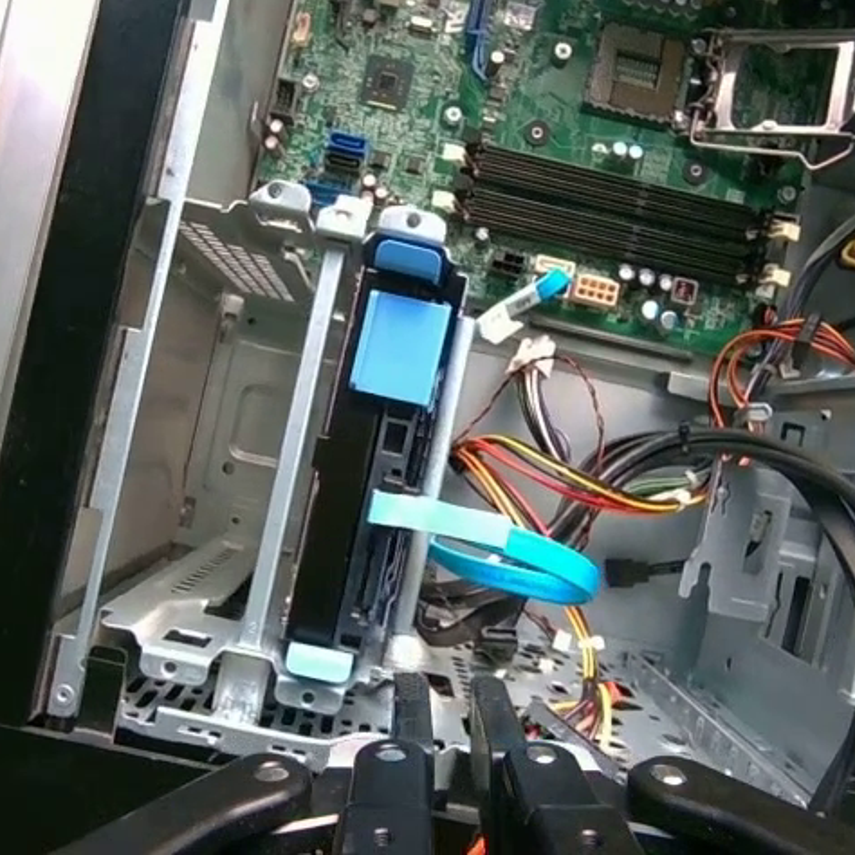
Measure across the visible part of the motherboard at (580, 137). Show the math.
Real size ≈ 24.1 cm
Opposite edges: (279, 78), (805, 181)
Size in pixels = √((805 - 279)² + (181 - 78)²) = 536 px
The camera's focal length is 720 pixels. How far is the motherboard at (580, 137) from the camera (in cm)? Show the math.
Distance from the camera = focal length · real size / size in pixels = 720 · 24.1 / 536 = 32.4 cm
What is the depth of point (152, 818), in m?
0.089
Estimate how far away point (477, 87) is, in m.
0.320
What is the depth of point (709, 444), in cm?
27.9
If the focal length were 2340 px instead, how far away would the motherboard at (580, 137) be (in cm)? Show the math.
Distance from the camera = focal length · real size / size in pixels = 2340 · 24.1 / 536 = 105.2 cm
